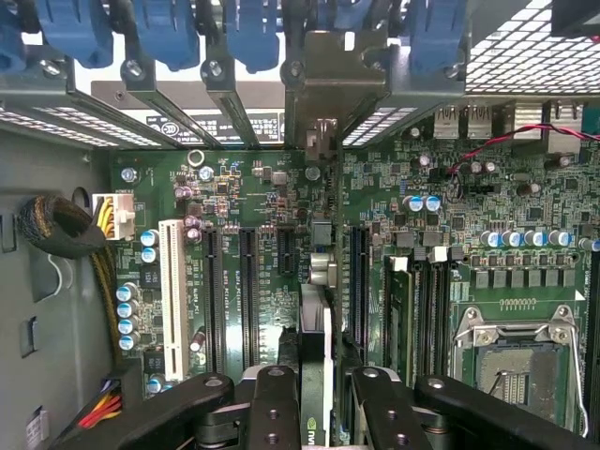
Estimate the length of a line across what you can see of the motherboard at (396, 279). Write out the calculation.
True span ≈ 27.5 cm
Edges: (117, 269), (590, 286)
Apparent span = √((590 - 117)² + (286 - 269)²) = 473 px
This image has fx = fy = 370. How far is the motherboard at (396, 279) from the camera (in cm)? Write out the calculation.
Depth = focal length × true span / apparent span = 370 × 27.5 / 473 = 21.5 cm
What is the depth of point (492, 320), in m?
0.216
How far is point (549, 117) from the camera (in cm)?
17.9
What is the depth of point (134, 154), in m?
0.201
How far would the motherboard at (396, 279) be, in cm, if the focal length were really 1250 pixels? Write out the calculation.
Depth = focal length × true span / apparent span = 1250 × 27.5 / 473 = 72.7 cm
